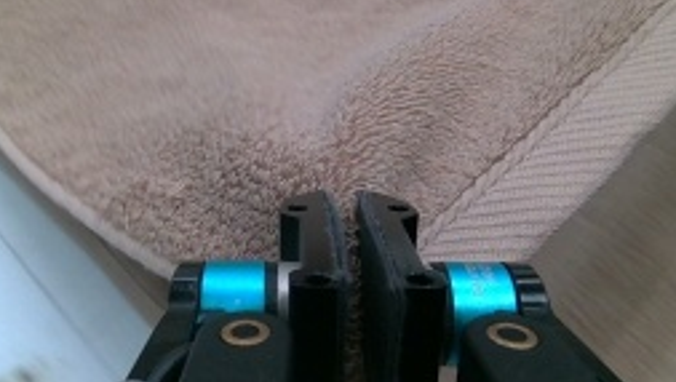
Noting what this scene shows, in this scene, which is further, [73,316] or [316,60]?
[316,60]

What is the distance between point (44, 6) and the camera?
0.27 meters

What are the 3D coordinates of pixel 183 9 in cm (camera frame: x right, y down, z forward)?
(-7.2, -8.4, 26.5)

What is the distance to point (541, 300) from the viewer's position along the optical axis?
0.09 metres

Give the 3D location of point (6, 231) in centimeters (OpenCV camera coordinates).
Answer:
(-12.7, 1.5, 21.0)

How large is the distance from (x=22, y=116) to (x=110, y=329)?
0.09m

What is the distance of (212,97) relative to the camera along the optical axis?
0.714ft

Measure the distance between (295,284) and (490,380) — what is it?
0.03 metres

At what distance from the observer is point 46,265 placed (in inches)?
7.92

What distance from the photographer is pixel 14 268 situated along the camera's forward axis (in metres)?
0.20

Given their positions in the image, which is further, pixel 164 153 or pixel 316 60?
pixel 316 60

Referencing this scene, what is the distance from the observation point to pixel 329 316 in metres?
0.08

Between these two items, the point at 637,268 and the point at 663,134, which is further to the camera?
the point at 663,134

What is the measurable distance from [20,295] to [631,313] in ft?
0.68

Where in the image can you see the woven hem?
[602, 134]

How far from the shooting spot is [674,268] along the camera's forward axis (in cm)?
20.8

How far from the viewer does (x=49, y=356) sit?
17.9cm

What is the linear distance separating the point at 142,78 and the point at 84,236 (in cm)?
6.8
